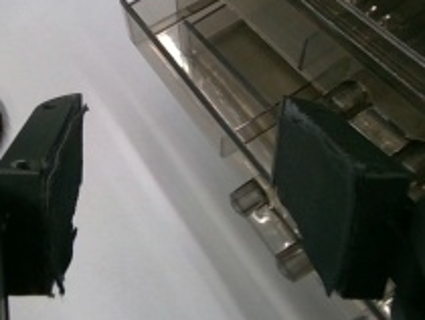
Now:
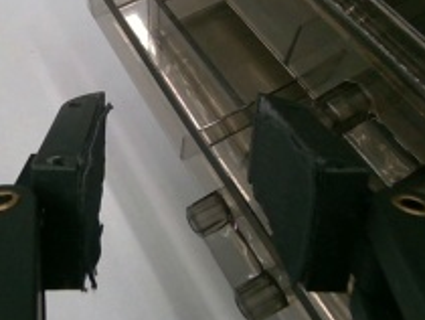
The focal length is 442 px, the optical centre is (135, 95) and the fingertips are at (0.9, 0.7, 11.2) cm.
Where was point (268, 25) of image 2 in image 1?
[280, 38]
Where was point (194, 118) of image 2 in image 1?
[228, 122]
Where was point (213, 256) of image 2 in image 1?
[257, 237]
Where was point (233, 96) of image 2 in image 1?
[260, 99]
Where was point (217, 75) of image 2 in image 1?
[244, 83]
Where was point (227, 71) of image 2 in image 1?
[253, 79]
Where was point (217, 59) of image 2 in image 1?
[243, 69]
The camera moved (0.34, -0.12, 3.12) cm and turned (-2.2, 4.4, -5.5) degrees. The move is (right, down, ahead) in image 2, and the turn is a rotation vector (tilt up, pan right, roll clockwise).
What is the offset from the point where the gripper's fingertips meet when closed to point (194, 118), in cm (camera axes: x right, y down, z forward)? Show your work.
Match in image 1: (228, 122)
Lens distortion: small
With the camera's turn undone = (228, 122) rotated by (2.2, -4.4, 5.5) degrees = (191, 112)
Shift in y = 112 - 118 = -6 px, too small to triangulate
Depth by eye ~ 12.8 cm
Right of the camera = (x - centre x) * depth / focal length = (194 - 135) * 12.8 / 442 = 1.7 cm
Down from the camera = (y - centre y) * depth / focal length = (118 - 95) * 12.8 / 442 = 0.7 cm
From the fingertips = (right, down, depth) - fingertips = (1.7, 0.7, 12.8) - (0.9, 0.7, 11.2) = (0.8, 0.0, 1.6) cm
Would the fingertips close on that exact spot? maybe
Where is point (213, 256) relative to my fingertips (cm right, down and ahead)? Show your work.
Match in image 1: (257, 237)
Lens distortion: small
With the camera's turn undone = (257, 237) rotated by (2.2, -4.4, 5.5) degrees = (207, 225)
Shift in y = 225 - 256 = -31 px
Pixels from centre = 225 - 95 = 130 px
Depth = (focal length * move down - pixels from centre * move ahead) / shift = (442 * (-0.12) - 130 * 3.12) / (-31) = (-53.04 - 405.6) / (-31) = -458.64 / (-31) = 14.8 cm
Right of the camera = (x - centre x) * depth / focal length = (213 - 135) * 14.8 / 442 = 2.6 cm
Down from the camera = (y - centre y) * depth / focal length = (256 - 95) * 14.8 / 442 = 5.4 cm
From the fingertips = (right, down, depth) - fingertips = (2.6, 5.4, 14.8) - (0.9, 0.7, 11.2) = (1.7, 4.7, 3.6) cm
Would the fingertips close on that exact spot? no
